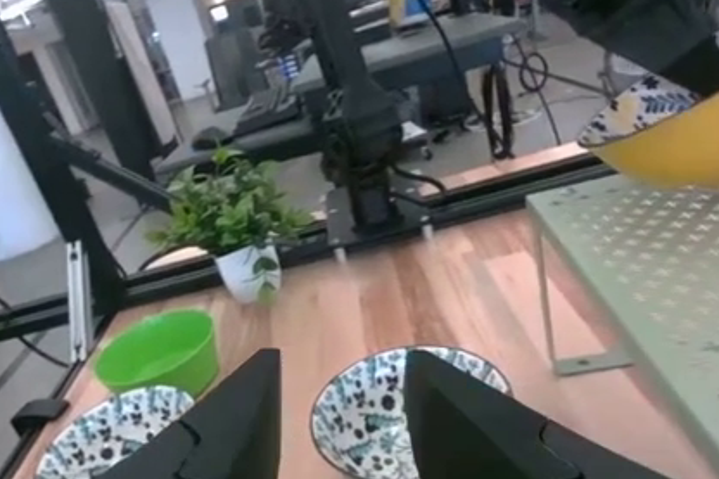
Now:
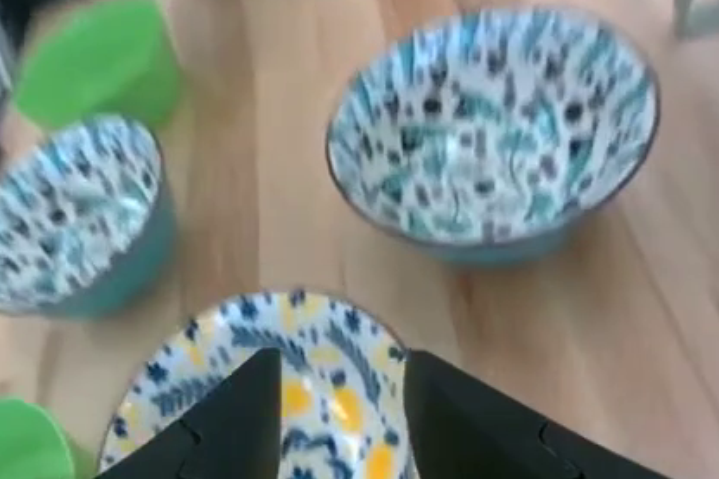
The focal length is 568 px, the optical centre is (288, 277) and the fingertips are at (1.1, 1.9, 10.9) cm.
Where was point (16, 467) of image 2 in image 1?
out of view
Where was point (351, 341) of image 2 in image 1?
out of view
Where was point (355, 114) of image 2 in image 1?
[332, 399]
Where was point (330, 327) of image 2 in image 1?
out of view
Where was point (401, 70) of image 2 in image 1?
[366, 375]
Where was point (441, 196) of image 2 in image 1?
[391, 464]
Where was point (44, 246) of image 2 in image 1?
[91, 474]
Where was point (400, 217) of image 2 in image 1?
[358, 472]
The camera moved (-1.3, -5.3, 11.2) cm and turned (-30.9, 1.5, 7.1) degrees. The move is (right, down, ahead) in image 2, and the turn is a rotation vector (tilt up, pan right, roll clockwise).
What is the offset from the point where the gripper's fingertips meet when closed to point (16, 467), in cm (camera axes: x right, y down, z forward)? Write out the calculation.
Match in image 1: out of view, so can't triangulate
Depth by eye ≈ 27.8 cm
Right of the camera ≈ -13.5 cm
Down from the camera ≈ 9.4 cm
Offset = (right, down, depth) - fingertips = (-13.5, 9.4, 27.8) - (1.1, 1.9, 10.9) = (-14.6, 7.5, 16.9) cm
Is that point where the fingertips would close? no
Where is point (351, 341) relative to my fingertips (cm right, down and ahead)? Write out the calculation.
Match in image 1: out of view, so can't triangulate
Depth by eye ≈ 20.0 cm
Right of the camera = (x - centre x) × depth / focal length = (351 - 288) × 20.0 / 568 = 2.2 cm
Down from the camera = (y - centre y) × depth / focal length = (341 - 277) × 20.0 / 568 = 2.3 cm
Offset = (right, down, depth) - fingertips = (2.2, 2.3, 20.0) - (1.1, 1.9, 10.9) = (1.1, 0.4, 9.1) cm
Is that point where the fingertips would close? no
